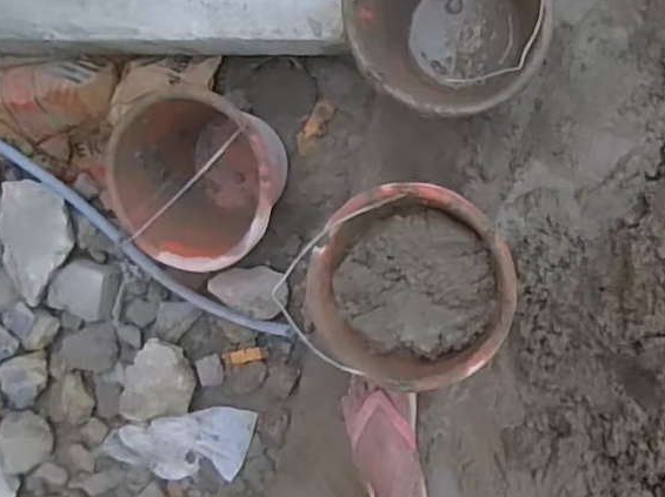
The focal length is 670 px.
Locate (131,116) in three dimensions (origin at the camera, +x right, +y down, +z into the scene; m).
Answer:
(-0.260, -0.173, 0.893)

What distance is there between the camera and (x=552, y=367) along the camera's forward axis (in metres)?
0.92

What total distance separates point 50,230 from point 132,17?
341 mm

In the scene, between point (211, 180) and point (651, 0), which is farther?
point (211, 180)

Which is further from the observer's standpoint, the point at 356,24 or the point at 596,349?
the point at 356,24

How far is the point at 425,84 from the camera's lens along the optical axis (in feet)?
2.81

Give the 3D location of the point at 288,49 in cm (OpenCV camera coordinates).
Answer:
(-5.8, -27.4, 91.6)

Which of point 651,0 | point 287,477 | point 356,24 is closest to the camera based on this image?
point 356,24

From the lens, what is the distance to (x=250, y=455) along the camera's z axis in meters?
1.06

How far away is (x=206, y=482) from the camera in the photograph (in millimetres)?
1077

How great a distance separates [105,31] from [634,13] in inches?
28.89

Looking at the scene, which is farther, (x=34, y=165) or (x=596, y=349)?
(x=34, y=165)

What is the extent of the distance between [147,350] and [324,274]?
38.9 centimetres

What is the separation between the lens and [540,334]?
912mm

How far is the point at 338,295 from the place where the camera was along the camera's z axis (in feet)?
2.69

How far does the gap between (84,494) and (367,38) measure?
845 mm

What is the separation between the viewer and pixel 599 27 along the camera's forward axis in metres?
0.90

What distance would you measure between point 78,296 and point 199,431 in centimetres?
28.0

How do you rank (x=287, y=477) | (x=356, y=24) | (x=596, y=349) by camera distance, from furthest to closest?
(x=287, y=477)
(x=356, y=24)
(x=596, y=349)

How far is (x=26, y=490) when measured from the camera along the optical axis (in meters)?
1.14

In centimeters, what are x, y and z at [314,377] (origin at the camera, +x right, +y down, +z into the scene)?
(-2.3, 18.3, 97.0)

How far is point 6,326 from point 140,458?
0.29 metres

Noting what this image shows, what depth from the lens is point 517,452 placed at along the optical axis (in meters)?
0.92
